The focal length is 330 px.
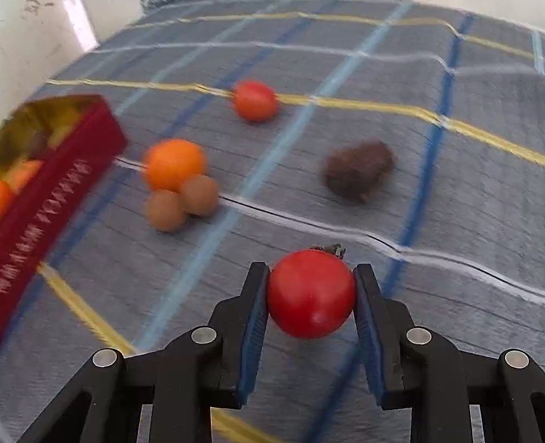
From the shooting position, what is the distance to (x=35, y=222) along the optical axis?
19.7 centimetres

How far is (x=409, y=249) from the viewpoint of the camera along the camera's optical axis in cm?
15.9

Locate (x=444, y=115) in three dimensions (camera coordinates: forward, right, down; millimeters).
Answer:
(211, 125, -76)

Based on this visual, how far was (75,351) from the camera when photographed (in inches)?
6.23

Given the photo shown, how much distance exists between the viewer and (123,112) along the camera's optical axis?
0.316 m

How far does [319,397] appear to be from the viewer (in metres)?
0.126

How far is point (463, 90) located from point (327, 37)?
182 mm

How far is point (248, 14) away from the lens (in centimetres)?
45.4

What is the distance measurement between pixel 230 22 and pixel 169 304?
44.2 cm

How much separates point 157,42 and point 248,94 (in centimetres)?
33.3

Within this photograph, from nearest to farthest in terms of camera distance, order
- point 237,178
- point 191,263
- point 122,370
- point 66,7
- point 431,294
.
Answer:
point 122,370 < point 431,294 < point 191,263 < point 237,178 < point 66,7

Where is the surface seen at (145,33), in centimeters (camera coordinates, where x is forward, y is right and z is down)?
(51.6, -24.8, -33.9)

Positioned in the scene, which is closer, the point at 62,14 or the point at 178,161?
the point at 178,161

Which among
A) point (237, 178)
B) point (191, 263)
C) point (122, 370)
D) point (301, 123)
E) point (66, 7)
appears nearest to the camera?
point (122, 370)

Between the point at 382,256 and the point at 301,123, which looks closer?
the point at 382,256

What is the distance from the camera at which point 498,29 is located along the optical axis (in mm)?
314

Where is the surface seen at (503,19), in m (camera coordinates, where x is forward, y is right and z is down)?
(0.415, 0.419, -0.364)

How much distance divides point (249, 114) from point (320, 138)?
5.9 cm

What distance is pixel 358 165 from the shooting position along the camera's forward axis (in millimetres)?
165

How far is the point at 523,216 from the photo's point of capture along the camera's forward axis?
0.154 meters

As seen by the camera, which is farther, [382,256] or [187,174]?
[187,174]

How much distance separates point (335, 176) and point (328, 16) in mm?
343

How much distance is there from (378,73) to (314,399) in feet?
0.881
